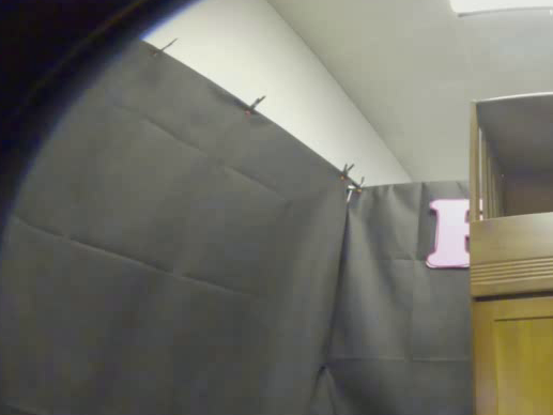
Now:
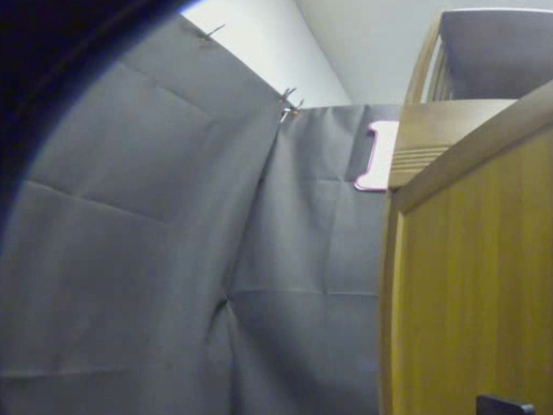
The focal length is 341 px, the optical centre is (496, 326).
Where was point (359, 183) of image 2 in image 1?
[430, 261]
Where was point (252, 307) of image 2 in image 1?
[348, 372]
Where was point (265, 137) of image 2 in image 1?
[337, 216]
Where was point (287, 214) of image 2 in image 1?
[370, 291]
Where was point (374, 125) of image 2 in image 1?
[434, 204]
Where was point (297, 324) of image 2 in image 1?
[389, 385]
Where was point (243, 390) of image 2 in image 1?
out of view
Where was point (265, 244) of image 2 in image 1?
[355, 317]
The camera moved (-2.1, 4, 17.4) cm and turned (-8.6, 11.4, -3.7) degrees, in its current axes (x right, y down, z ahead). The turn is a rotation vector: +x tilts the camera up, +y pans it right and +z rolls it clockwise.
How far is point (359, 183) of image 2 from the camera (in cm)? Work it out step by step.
Same point in image 1: (430, 261)
Lens distortion: too large to triangulate
Depth by eye ≈ 95.9 cm
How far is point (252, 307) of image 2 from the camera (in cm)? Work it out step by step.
Same point in image 1: (348, 372)
Lens distortion: too large to triangulate
Depth by eye ≈ 78.0 cm
